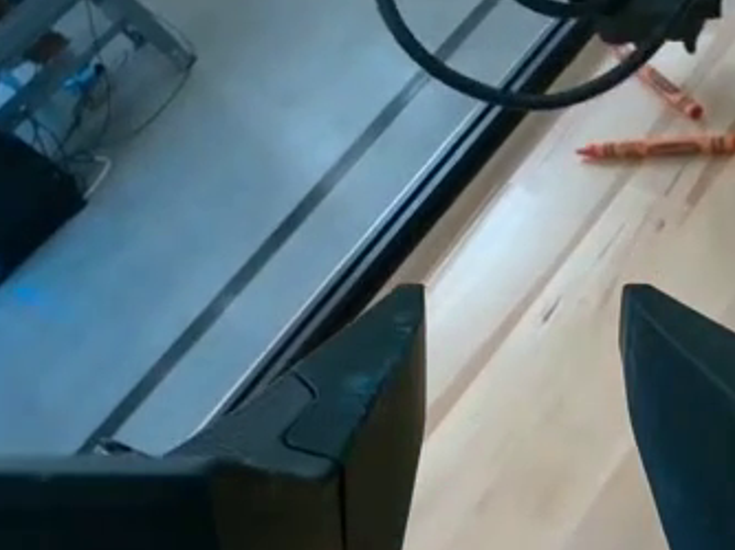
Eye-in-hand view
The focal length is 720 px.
To bring the tool in line with the orange crayon at column 705, row 144, nudge it right.
The along-axis distance from the fingertips to the orange crayon at column 705, row 144 works out to 27 centimetres.
